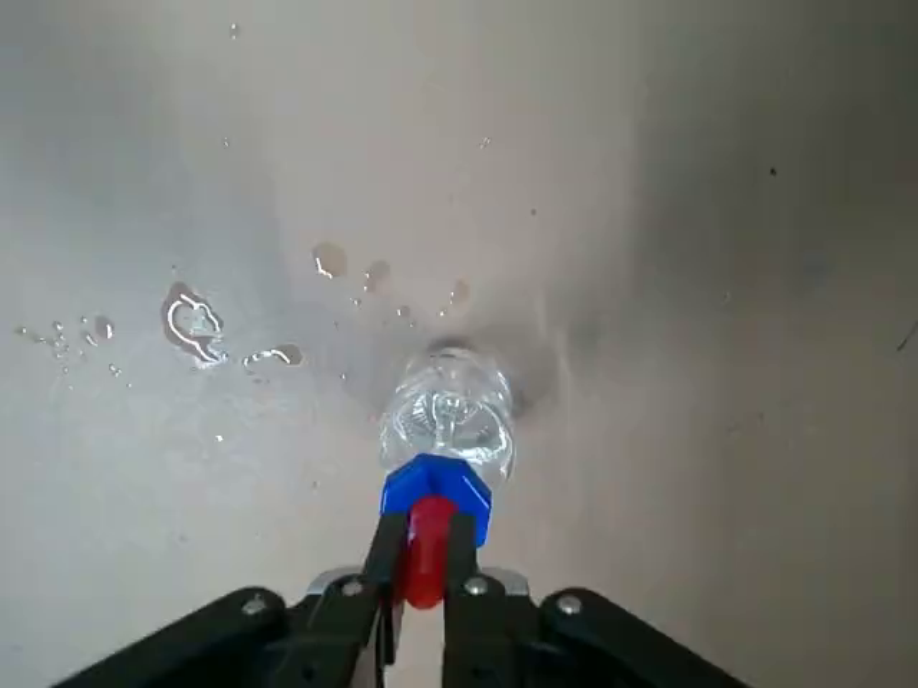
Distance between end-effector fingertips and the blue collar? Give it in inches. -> Around 0.7 inches to the blue collar.
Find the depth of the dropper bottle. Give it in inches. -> Around 8.5 inches.
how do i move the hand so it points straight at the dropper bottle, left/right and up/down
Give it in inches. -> You'd go 0.1 inches right and 0.8 inches up.
